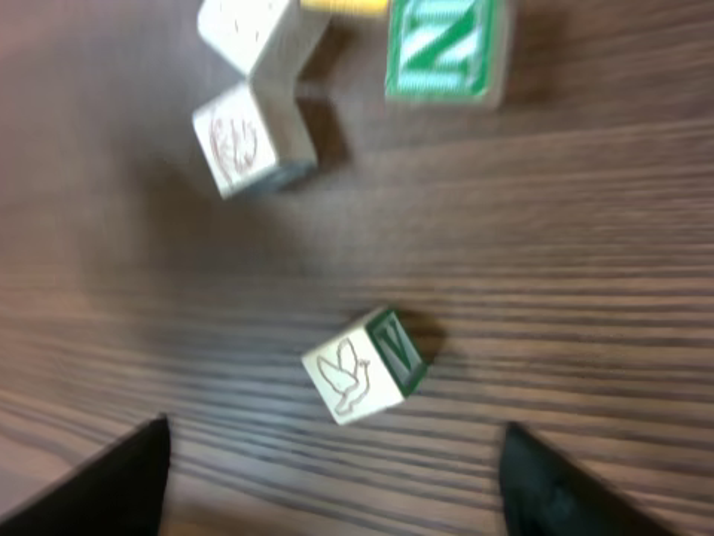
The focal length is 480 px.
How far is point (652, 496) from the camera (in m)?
0.161
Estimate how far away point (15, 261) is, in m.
0.295
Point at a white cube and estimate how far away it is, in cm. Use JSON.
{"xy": [265, 34], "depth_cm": 15.6}
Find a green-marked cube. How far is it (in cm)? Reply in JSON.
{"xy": [449, 34], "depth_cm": 13.2}
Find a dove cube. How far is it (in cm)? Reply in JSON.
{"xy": [366, 367], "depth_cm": 16.5}
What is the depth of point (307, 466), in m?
0.226
